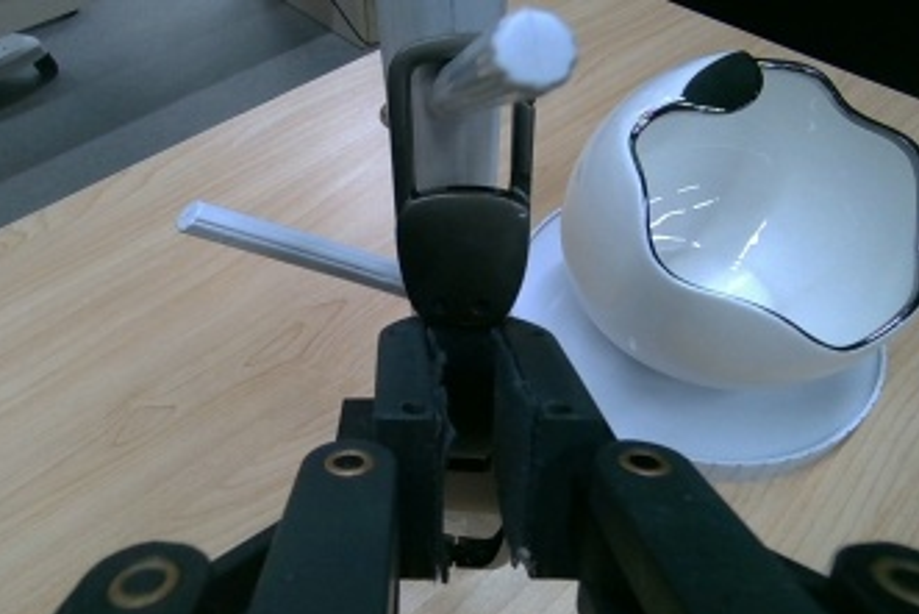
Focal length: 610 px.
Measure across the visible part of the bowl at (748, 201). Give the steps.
Actual size ≈ 12.1 cm
Edges: (745, 54), (745, 387)
Size in the image = 387 − 54 = 333 px
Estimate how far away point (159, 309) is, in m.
0.32
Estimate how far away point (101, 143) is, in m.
1.36
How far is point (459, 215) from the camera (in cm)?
10.1
